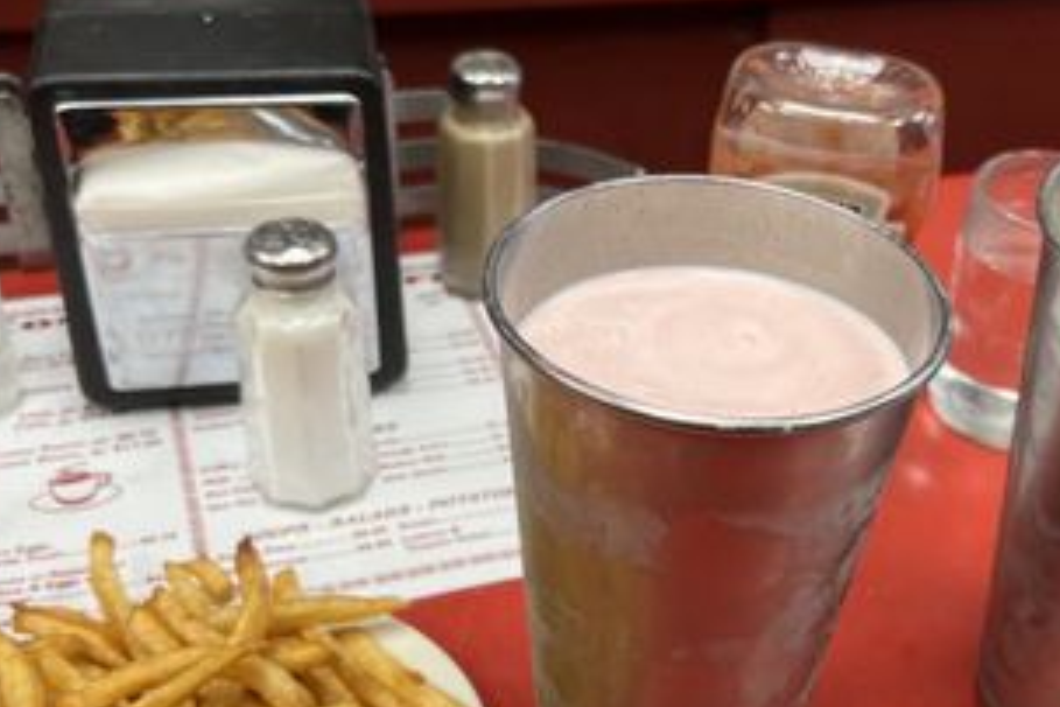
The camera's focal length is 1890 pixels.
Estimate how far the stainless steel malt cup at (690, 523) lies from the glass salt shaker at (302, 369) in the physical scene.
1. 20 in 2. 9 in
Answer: 2. 9 in
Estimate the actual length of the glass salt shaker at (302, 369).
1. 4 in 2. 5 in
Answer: 1. 4 in
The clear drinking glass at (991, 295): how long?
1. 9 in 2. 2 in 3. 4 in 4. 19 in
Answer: 3. 4 in
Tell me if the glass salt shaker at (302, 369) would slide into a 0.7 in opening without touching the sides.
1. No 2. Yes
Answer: 1. No
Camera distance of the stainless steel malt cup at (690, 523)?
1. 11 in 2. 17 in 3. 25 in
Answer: 2. 17 in
